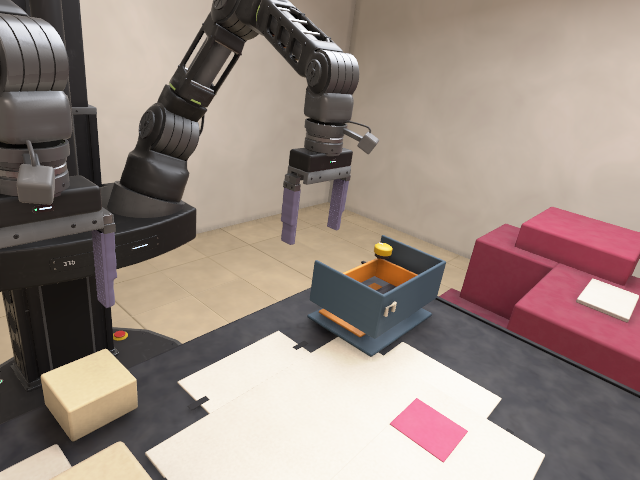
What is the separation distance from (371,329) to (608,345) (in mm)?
719

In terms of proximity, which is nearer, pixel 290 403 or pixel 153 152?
pixel 290 403

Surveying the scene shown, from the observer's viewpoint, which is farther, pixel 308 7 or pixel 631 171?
pixel 308 7

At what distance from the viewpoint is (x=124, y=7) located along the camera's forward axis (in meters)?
1.989

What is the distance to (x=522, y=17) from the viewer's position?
2415mm

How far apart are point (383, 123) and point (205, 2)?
1.428m

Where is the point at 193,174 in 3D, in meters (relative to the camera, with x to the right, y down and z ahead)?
(-0.748, -0.387, 2.583)

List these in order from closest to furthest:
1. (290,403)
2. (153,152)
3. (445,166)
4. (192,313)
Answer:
(290,403) < (153,152) < (192,313) < (445,166)

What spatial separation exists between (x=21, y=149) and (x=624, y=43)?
2645 mm

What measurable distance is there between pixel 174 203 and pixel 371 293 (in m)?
0.488

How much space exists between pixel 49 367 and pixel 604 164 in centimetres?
261.3

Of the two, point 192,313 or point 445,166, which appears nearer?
point 192,313

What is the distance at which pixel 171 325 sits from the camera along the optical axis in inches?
73.70

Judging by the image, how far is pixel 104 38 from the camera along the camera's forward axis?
1.973 metres

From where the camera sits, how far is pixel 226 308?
2.042m

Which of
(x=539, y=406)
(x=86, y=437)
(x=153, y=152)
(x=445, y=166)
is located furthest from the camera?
(x=445, y=166)

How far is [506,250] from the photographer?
1670 millimetres

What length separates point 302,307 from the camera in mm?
1024

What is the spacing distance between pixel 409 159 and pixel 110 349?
2351mm

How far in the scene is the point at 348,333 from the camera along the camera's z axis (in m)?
0.930

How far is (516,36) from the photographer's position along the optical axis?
8.054 feet

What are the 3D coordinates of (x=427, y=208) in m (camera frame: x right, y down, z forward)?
(0.754, -0.221, 3.063)

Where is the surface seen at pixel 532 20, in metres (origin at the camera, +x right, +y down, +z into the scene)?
(1.161, -1.199, 2.386)
